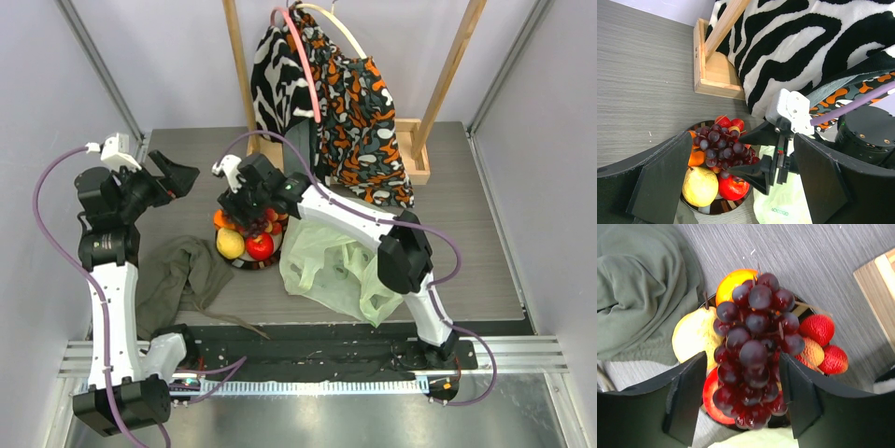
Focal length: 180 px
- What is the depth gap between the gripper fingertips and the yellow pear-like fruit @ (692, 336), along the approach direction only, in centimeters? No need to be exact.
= 5
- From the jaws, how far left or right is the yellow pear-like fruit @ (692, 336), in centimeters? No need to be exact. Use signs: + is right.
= -6
